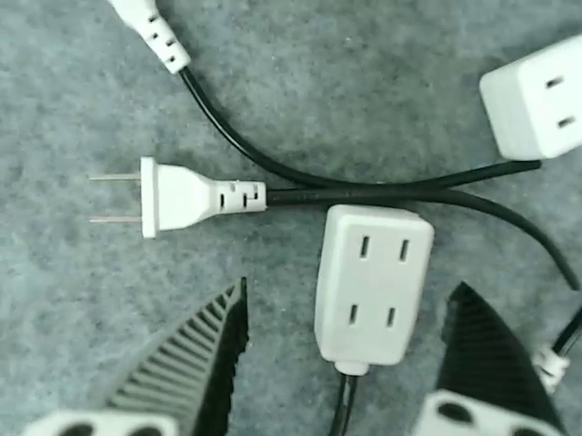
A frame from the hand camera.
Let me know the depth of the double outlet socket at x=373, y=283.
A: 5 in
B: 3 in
A
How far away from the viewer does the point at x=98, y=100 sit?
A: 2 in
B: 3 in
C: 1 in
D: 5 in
D
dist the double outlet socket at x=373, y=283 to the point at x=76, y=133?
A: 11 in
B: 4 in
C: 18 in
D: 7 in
B
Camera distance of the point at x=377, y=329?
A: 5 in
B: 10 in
A
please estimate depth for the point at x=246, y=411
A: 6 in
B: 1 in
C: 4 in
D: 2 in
A
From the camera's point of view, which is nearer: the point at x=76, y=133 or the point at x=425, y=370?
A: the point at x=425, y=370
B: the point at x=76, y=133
B
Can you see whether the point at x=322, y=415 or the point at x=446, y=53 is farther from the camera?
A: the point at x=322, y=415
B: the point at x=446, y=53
A
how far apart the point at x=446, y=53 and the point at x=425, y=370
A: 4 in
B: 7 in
A
